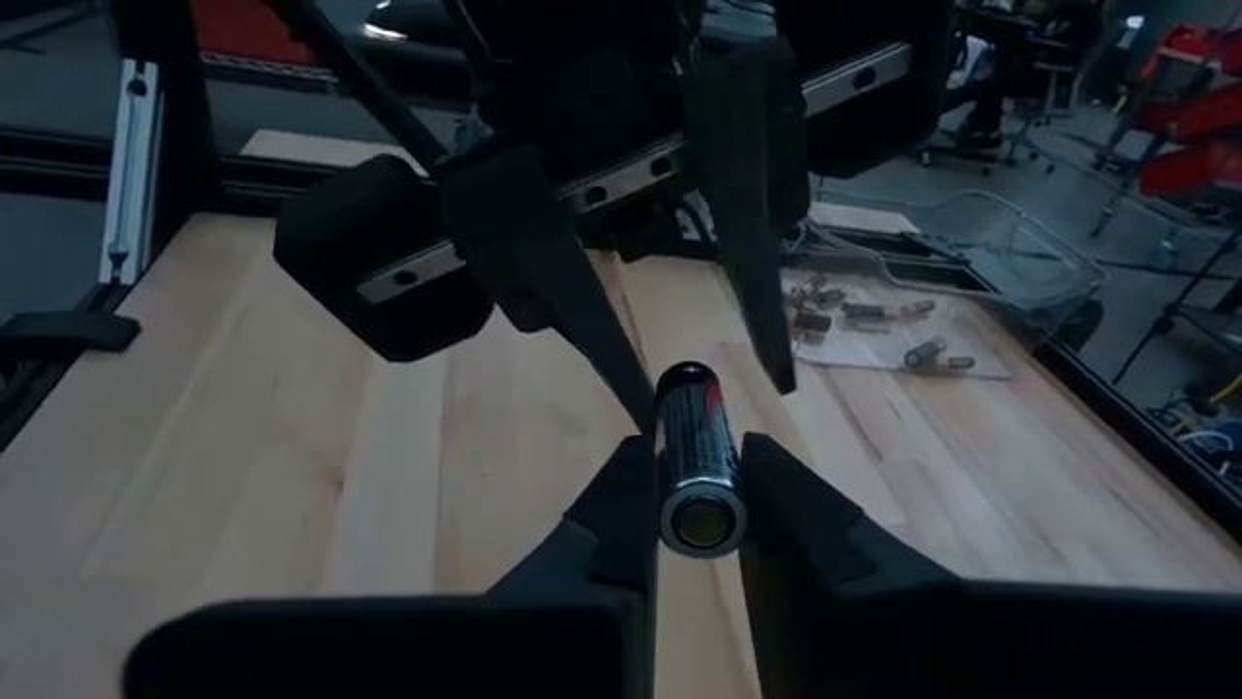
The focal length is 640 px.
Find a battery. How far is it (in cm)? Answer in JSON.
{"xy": [701, 468], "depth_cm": 9.2}
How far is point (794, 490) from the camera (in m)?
0.08
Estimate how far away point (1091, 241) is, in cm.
354.4
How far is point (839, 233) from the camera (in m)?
0.69
